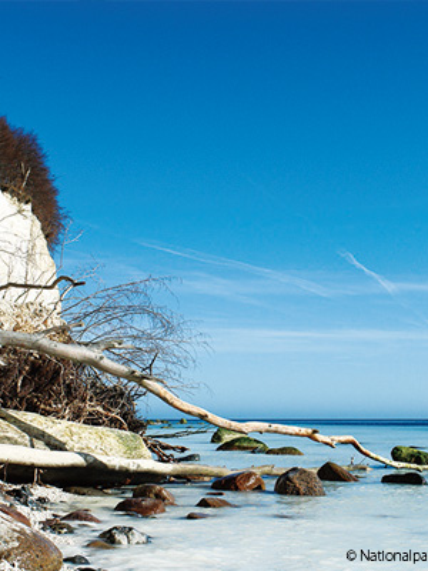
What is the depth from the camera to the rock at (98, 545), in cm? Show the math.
Opposite edges: (86, 544), (115, 547)
Physical size across the view ≈ 25.9 cm
Apparent size = √((115 - 86)² + (547 - 544)²) = 29 px
Focal length ≈ 690 px
Distance from the camera = focal length × physical size / apparent size = 690 × 25.9 / 29 = 616.2 cm
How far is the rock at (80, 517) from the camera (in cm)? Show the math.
Opposite edges: (61, 518), (100, 521)
Physical size across the view ≈ 40.2 cm
Apparent size = √((100 - 61)² + (521 - 518)²) = 39 px
Distance from the camera = focal length × physical size / apparent size = 690 × 40.2 / 39 = 711.2 cm
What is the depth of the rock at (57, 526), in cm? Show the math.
Opposite edges: (41, 522), (73, 532)
Physical size across the view ≈ 31.1 cm
Apparent size = √((73 - 41)² + (532 - 522)²) = 34 px
Distance from the camera = focal length × physical size / apparent size = 690 × 31.1 / 34 = 631.1 cm
